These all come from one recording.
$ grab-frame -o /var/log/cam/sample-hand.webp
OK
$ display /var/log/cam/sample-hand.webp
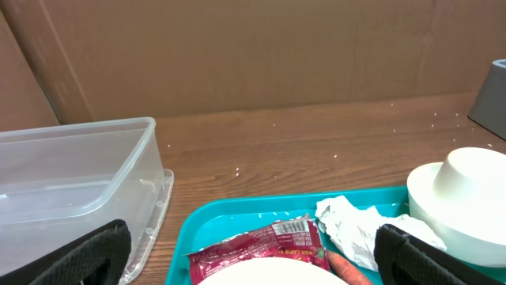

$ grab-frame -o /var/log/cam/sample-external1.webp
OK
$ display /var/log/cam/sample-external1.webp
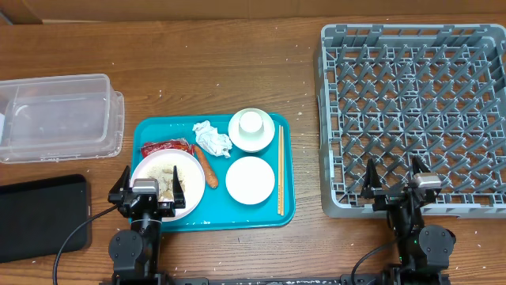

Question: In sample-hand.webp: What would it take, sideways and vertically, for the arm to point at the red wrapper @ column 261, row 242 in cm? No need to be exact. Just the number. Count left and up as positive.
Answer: (-1, -13)

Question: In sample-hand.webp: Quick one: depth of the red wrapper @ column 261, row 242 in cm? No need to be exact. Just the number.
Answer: 25

